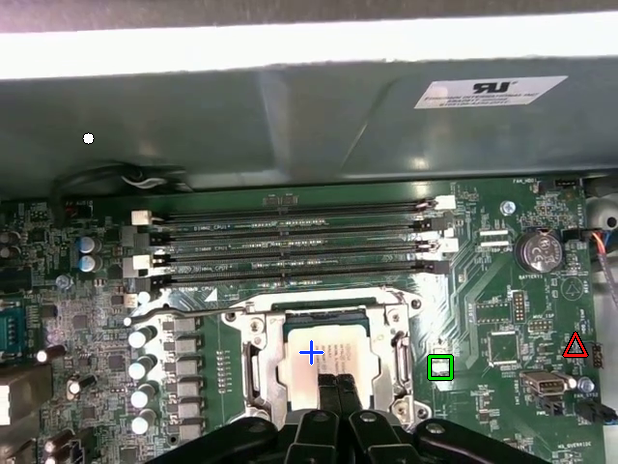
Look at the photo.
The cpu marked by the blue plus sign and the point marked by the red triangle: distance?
About 140 millimeters apart.
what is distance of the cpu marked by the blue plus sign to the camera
Close to 185 millimeters.
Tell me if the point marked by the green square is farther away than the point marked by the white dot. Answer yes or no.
yes
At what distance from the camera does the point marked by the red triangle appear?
199 millimeters, roughly.
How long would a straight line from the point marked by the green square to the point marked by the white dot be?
Approximately 185 millimeters.
